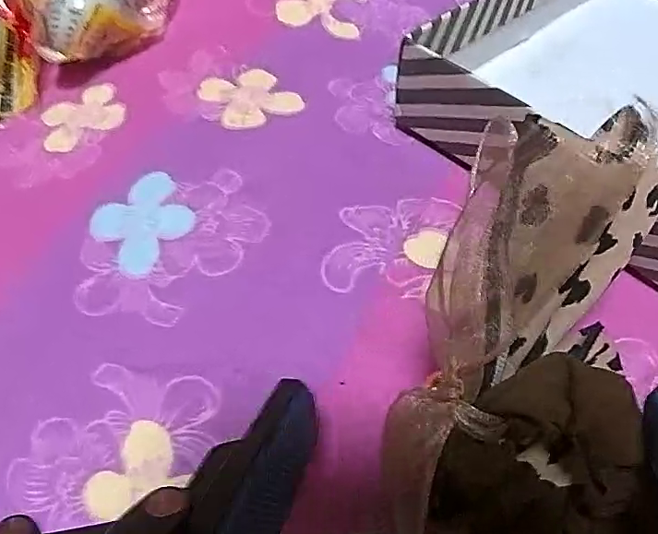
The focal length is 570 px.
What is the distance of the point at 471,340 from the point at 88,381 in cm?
10.8

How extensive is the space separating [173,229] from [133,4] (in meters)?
0.13

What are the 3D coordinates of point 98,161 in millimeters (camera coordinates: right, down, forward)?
(-90, -38, 204)

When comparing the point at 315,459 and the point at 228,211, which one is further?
the point at 228,211

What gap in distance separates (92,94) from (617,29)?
0.27m

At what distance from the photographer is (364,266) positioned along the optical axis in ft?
0.57

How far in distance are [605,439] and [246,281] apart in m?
0.11

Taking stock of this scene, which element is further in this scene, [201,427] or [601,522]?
[201,427]

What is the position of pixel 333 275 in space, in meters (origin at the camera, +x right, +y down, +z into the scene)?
(0.001, 0.002, 0.172)

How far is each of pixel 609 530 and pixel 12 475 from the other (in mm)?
152

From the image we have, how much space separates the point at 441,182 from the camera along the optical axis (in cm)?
19.5

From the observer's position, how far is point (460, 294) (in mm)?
114

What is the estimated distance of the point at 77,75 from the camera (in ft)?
0.79

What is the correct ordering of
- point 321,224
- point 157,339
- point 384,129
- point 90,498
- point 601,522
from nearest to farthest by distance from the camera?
point 601,522 < point 90,498 < point 157,339 < point 321,224 < point 384,129

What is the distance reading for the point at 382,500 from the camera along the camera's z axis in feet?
0.43

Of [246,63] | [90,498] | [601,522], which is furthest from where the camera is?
[246,63]

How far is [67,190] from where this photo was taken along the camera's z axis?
0.642ft

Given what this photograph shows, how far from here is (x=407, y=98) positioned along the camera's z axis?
196 mm

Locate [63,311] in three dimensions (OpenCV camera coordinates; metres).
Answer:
(-0.085, 0.014, 0.166)

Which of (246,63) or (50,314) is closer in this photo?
(50,314)

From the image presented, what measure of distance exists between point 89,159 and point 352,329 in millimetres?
124

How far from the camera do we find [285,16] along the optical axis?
10.08 inches

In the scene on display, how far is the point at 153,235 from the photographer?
0.18m
